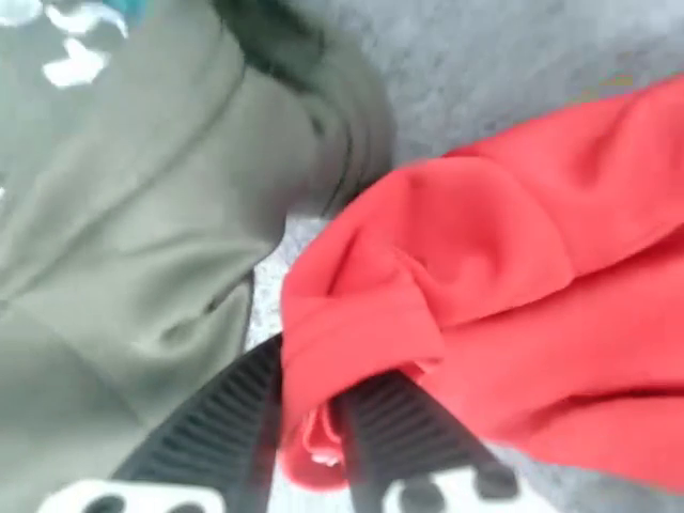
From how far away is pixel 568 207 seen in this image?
12.2 centimetres

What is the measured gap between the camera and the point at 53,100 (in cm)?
14.3

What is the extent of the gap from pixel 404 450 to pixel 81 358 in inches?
4.90

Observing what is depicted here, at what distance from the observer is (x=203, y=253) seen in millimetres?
138

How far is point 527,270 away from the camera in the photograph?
0.395 ft

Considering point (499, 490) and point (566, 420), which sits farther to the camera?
point (566, 420)

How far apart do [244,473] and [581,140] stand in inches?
4.34

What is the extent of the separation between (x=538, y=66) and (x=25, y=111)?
0.153 m

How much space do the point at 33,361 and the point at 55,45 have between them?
100mm

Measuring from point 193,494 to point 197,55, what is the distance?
0.242ft

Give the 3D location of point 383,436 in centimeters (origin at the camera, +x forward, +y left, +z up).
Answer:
(9.2, -0.8, -3.4)

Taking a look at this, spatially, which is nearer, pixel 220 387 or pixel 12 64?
pixel 220 387

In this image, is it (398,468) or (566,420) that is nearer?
(398,468)

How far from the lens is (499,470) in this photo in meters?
0.078

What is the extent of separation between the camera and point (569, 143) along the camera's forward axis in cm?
12.3

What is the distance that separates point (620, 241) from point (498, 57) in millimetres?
62

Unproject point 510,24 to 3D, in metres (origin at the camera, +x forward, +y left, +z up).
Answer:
(0.138, -0.048, 0.067)

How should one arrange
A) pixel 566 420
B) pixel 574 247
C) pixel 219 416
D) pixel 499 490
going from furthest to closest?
pixel 566 420 → pixel 574 247 → pixel 219 416 → pixel 499 490

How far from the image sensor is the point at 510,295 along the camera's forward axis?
4.86 inches

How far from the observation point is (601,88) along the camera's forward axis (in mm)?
143

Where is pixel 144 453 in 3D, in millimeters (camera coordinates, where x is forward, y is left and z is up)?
(85, 34, -34)

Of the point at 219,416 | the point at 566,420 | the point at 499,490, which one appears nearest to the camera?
the point at 499,490

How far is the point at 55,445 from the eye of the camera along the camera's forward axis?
152 mm
